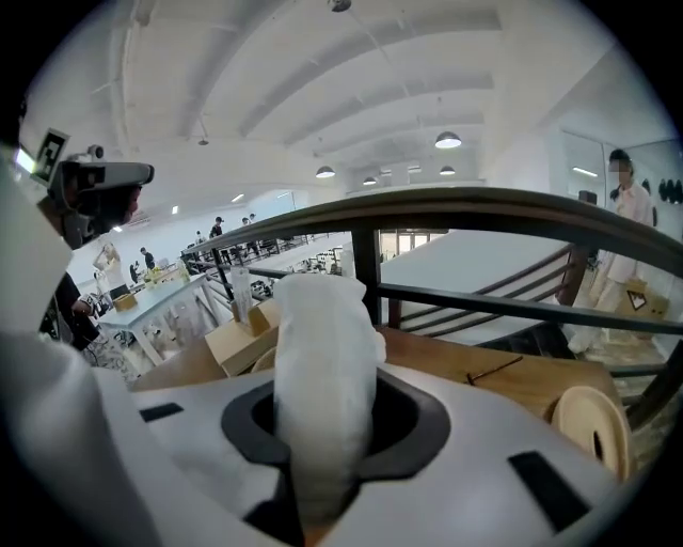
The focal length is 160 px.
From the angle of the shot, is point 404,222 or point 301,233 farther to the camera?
point 301,233

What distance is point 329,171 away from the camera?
3794 millimetres

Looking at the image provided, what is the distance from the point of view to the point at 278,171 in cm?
416.9

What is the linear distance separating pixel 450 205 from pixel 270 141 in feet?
18.544

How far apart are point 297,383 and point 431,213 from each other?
31.0 centimetres

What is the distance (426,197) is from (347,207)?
161 millimetres

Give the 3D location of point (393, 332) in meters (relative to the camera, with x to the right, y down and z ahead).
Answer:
(0.113, 0.116, 0.331)

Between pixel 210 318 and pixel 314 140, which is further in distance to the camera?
pixel 314 140

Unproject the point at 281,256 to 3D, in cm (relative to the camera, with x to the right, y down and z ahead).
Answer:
(-189.4, -69.9, 496.1)

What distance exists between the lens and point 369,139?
4042 mm

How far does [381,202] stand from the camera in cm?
29.1

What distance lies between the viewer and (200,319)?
1.911 m

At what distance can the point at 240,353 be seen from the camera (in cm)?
26.2

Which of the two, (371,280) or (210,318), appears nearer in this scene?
(371,280)

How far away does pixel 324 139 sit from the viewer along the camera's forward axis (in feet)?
13.051

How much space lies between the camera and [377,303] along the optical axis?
17.33 inches

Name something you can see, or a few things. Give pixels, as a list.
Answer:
- tissue (320, 394)
- round lid (589, 427)
- container (260, 360)

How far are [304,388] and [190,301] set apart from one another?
3815mm
